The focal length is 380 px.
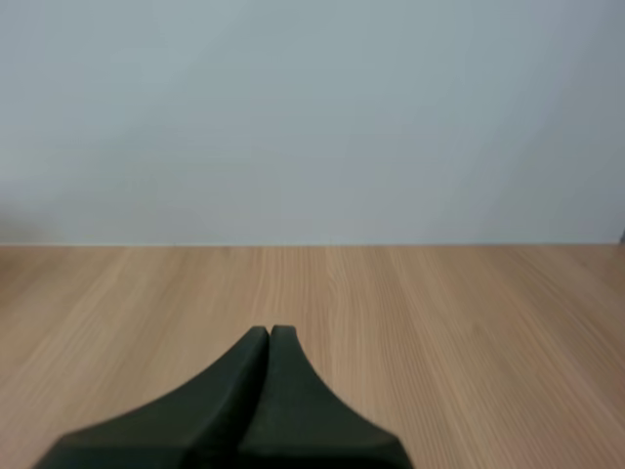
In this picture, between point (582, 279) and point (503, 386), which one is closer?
point (503, 386)

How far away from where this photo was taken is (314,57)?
0.393m

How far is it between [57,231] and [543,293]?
1.988ft

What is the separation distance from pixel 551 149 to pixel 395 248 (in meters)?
0.222

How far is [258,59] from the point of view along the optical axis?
393 millimetres

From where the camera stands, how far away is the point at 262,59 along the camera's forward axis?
393mm

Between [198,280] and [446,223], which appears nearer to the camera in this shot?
[198,280]

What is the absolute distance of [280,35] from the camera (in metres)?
0.382

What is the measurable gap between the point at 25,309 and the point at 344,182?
0.374 m

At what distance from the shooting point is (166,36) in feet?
1.248

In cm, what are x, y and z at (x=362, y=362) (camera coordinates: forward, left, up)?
(33.0, -4.2, -10.8)

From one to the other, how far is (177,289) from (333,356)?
0.197 metres

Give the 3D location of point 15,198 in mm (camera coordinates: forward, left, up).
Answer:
(473, 379, 50)

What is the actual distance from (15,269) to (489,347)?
1.775 ft

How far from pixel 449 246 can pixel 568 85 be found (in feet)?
0.748

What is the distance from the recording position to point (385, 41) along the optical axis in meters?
0.389

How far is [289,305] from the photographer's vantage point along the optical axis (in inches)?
15.76

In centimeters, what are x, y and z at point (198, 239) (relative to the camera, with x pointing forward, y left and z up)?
(50.5, 15.5, -0.2)

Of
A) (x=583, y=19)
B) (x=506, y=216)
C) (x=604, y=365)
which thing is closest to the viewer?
(x=604, y=365)

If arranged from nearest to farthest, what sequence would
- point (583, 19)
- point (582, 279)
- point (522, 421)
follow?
point (522, 421) < point (583, 19) < point (582, 279)

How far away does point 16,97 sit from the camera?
0.410 meters

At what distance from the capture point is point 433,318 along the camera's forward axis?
15.03 inches

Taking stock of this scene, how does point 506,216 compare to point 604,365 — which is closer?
point 604,365
